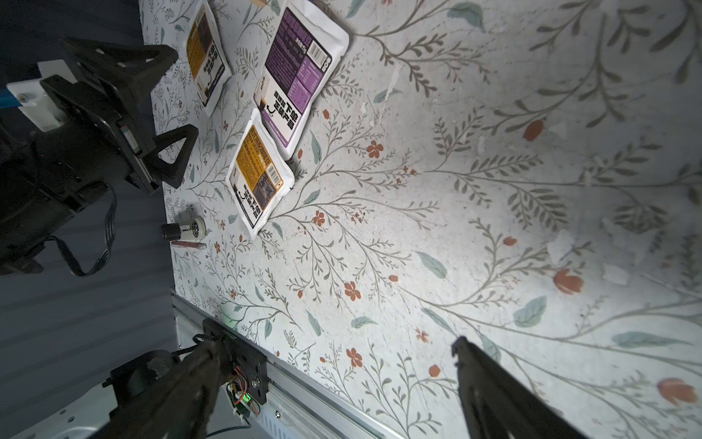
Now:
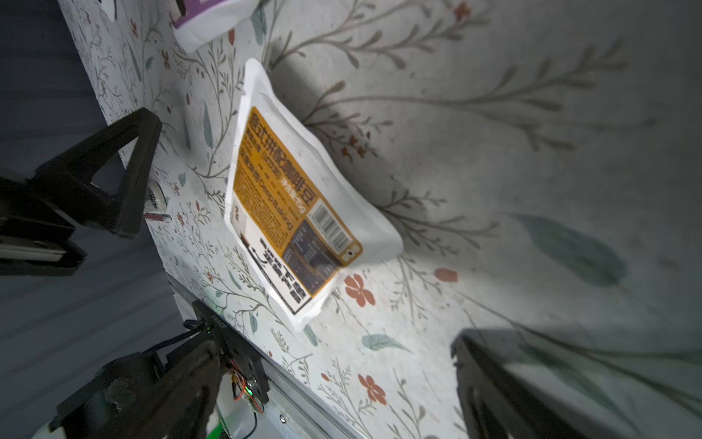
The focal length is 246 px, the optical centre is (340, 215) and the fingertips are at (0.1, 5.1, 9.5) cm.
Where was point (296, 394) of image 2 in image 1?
[295, 386]
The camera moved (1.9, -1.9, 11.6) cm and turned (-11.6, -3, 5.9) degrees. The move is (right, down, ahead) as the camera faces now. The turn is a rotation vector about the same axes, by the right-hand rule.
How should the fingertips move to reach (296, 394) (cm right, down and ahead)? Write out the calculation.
In image 1: (295, 386)
Lens distortion: small
Corrected for the turn = (295, 386) rotated by (11.6, 3, -5.9) degrees = (326, 322)
Shift in y = 322 - 394 = -72 px
Pixels from centre = 322 - 215 = 107 px
Depth = (focal length × move down - pixels from centre × move ahead) / shift = (246 × (-1.9) - 107 × 11.6) / (-72) = (-467.4 - 1241.2) / (-72) = -1708.6 / (-72) = 23.7 cm
Right of the camera ≈ -4.2 cm
Down from the camera ≈ 16.0 cm
From the fingertips = (right, down, depth) - fingertips = (-4.2, 16.0, 23.7) - (0.1, 5.1, 9.5) = (-4.3, 10.9, 14.2) cm
Would closing now pinch that exact spot? no
